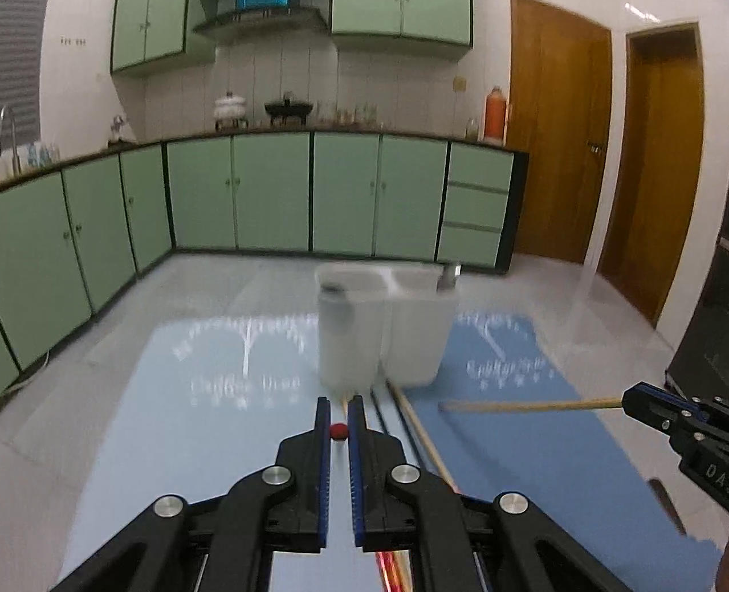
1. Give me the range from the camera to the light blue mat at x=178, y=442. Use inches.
Approx. 11.4 inches
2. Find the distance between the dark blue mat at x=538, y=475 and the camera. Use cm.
Approx. 28.5 centimetres
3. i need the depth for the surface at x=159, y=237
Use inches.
Approx. 73.2 inches
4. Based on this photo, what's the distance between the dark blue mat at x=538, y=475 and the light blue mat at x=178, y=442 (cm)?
Approx. 36.3 centimetres
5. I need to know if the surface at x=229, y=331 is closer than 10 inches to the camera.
Nope
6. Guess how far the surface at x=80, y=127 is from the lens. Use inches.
Approx. 57.1 inches
